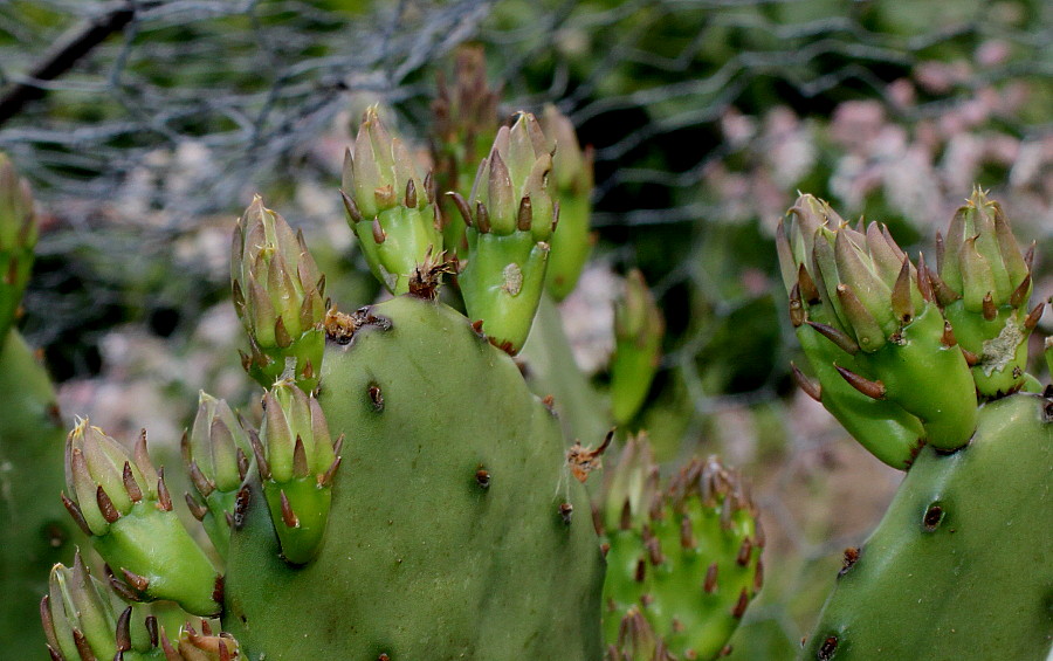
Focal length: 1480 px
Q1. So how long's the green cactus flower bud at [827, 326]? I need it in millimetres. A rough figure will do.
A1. approximately 63mm

